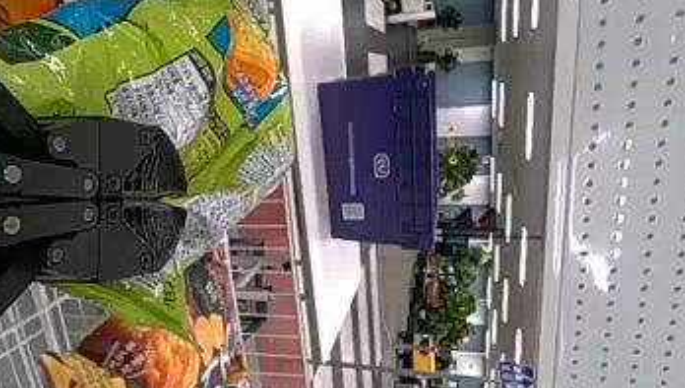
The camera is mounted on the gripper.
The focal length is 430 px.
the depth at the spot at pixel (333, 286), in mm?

1417 mm, roughly.

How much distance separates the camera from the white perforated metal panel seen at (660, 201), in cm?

Looks like 35.8 cm.

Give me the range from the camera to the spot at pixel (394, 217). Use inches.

51.4 in from the camera.

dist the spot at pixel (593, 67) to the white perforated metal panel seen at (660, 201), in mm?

roughly 126 mm

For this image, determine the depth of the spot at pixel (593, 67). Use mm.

I'd estimate 341 mm.

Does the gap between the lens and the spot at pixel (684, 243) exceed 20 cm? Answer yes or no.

Yes.

